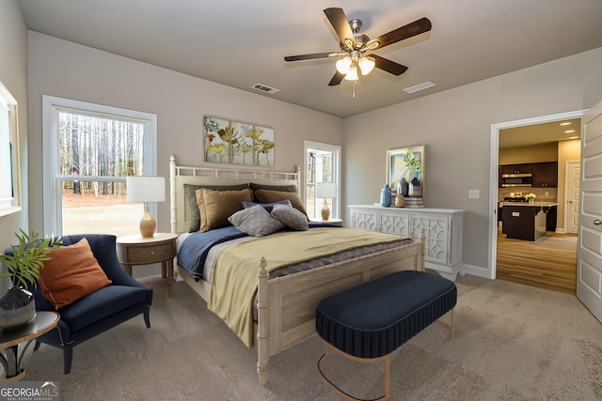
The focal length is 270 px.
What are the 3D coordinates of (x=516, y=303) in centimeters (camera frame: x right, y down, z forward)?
(231, 111, 291)

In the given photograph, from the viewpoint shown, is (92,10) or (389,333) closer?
(389,333)

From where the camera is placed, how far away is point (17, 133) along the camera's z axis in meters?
2.13

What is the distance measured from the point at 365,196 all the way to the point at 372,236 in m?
2.50

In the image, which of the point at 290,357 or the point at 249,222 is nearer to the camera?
the point at 290,357

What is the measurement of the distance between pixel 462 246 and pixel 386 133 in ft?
7.41

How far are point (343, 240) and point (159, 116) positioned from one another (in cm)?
274

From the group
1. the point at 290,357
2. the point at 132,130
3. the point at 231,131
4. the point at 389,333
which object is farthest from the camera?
the point at 231,131

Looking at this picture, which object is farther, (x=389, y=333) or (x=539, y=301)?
(x=539, y=301)

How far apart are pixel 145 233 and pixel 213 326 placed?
4.15 ft

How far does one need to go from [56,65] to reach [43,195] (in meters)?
1.34

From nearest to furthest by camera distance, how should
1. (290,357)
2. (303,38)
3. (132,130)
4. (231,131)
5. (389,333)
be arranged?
1. (389,333)
2. (290,357)
3. (303,38)
4. (132,130)
5. (231,131)

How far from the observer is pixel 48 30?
262 cm

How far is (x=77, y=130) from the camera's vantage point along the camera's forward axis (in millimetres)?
2957

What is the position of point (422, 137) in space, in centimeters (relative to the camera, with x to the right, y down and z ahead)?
(198, -103, 443)

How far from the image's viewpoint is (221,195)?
3.30 meters

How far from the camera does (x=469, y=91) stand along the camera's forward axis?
12.7 ft

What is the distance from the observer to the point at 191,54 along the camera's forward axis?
10.1 ft

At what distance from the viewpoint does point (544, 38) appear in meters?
2.72

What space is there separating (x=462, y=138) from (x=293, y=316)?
3.67 m

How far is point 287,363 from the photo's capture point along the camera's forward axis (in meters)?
1.92

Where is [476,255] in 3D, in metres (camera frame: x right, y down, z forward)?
(2.51, 0.79, 3.89)

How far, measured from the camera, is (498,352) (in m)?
2.04
